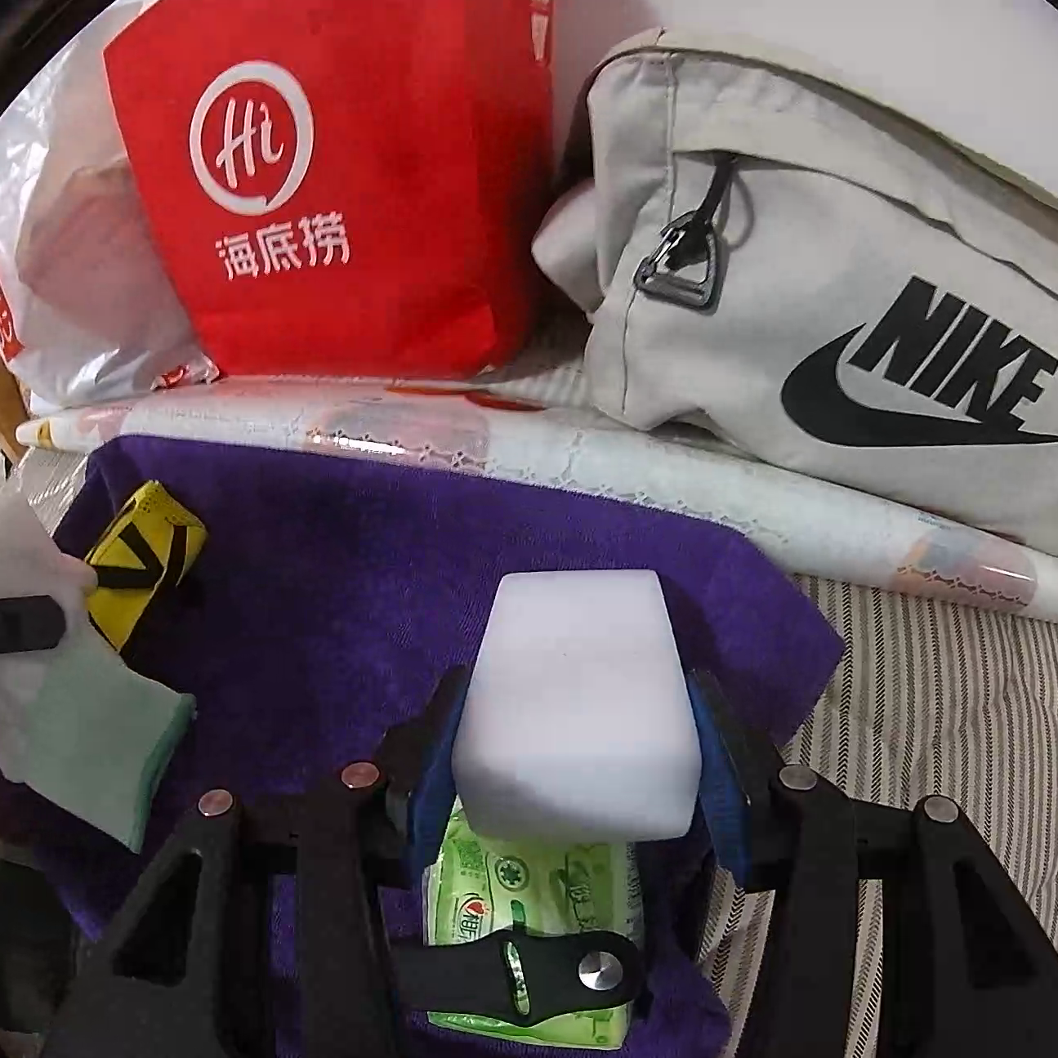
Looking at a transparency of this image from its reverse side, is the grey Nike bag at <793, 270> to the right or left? left
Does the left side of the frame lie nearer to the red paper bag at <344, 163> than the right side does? yes
